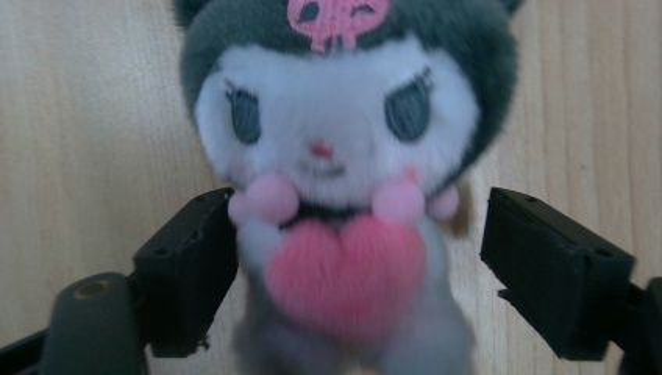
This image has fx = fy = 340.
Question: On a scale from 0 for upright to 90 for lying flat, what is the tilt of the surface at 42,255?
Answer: 90°

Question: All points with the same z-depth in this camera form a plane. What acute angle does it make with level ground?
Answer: 7°

